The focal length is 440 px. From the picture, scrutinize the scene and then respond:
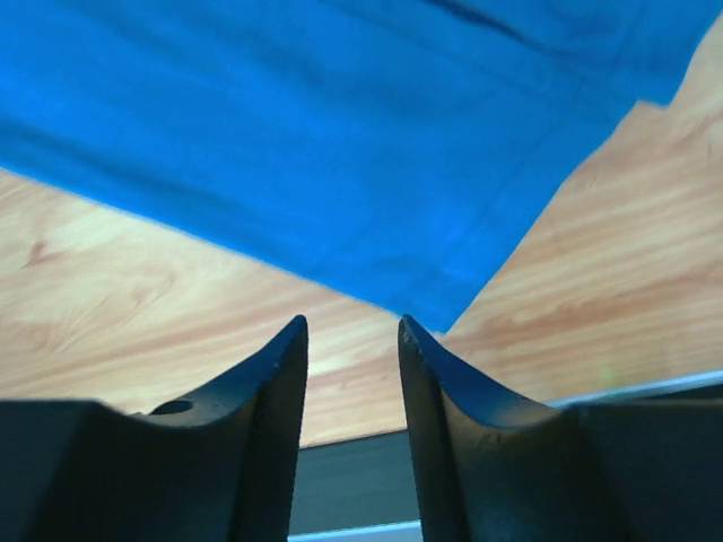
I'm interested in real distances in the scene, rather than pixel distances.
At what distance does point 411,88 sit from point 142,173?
4.73 inches

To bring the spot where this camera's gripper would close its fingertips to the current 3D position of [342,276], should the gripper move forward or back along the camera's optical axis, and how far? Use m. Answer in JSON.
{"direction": "forward", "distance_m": 0.070}

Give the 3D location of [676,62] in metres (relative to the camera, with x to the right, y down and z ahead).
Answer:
(0.113, -0.073, 0.153)

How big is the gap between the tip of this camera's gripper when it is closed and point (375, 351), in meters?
0.108

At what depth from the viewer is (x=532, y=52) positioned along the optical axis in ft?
0.505

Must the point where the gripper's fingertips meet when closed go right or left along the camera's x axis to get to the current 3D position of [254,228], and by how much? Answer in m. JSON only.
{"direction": "left", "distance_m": 0.046}

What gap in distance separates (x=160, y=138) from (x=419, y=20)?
0.113 metres

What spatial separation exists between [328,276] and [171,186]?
3.28 inches

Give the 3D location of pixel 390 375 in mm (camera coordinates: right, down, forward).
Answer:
(20, 64, 264)

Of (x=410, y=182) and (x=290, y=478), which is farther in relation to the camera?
(x=410, y=182)

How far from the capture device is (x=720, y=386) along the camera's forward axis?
24.6 cm

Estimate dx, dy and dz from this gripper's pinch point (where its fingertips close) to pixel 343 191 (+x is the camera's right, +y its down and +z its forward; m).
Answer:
(-0.004, -0.054, 0.042)

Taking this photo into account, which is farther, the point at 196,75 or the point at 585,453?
the point at 196,75

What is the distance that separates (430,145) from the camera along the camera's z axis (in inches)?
6.96

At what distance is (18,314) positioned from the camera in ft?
0.839

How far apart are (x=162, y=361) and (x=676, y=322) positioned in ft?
0.959

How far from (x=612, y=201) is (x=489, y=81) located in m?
0.078

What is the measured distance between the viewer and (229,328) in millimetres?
249

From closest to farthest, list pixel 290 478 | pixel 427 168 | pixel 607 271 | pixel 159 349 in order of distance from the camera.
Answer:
pixel 290 478, pixel 427 168, pixel 607 271, pixel 159 349

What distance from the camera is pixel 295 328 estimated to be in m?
0.134

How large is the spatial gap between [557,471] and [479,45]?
152 millimetres

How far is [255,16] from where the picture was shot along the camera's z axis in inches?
6.05

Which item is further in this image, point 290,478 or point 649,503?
point 290,478

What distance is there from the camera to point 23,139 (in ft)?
0.602

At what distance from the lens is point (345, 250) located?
0.685 ft

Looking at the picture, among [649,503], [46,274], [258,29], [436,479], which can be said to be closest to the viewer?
[649,503]

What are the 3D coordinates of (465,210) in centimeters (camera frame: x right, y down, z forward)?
(4.8, -2.6, 19.2)
